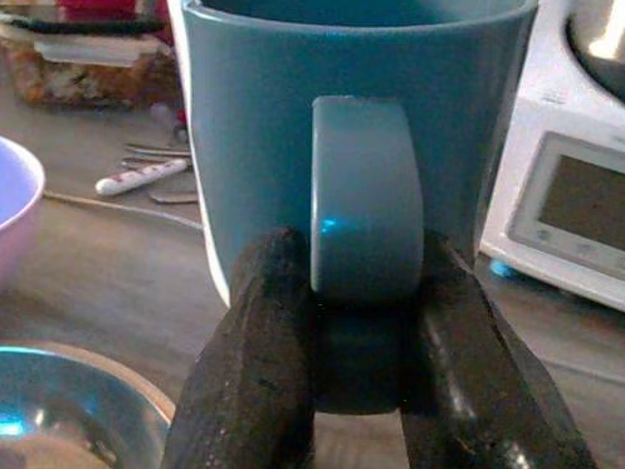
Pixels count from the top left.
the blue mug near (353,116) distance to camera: 8.1 cm
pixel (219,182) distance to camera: 10.9 cm
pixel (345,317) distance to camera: 7.6 cm
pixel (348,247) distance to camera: 6.8 cm
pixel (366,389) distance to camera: 7.8 cm
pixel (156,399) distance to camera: 16.6 cm
